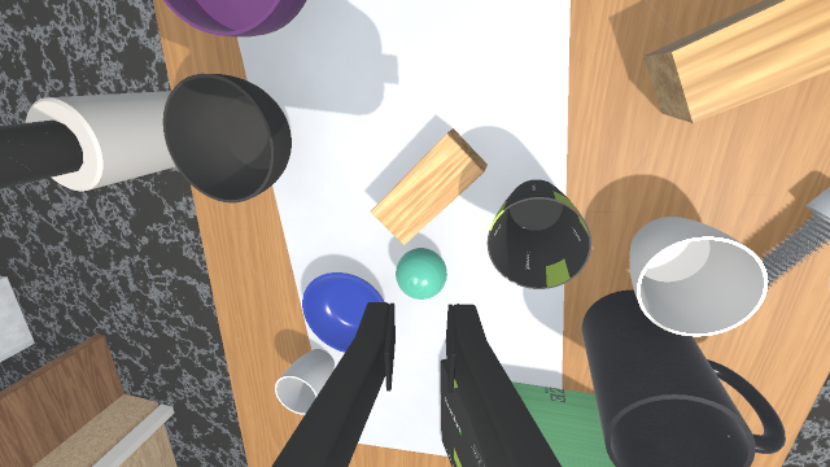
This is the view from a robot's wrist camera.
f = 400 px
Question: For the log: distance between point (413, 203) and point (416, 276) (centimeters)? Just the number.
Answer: 6

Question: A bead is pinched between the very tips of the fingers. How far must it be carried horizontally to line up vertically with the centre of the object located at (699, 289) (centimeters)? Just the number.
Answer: 15

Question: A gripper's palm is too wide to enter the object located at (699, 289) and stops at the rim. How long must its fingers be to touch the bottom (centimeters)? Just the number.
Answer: 6

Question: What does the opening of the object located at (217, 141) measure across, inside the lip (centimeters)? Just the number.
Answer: 9

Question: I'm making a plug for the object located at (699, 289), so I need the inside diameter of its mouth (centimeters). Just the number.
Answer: 6

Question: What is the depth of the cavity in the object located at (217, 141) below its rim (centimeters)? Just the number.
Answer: 5

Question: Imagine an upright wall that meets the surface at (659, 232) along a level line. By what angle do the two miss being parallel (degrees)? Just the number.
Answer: 7

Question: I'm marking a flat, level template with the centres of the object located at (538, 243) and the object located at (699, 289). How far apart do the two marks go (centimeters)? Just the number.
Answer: 10

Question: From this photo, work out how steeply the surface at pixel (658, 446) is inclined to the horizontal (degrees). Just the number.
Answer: 90

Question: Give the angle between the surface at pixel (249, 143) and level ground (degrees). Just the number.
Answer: 0

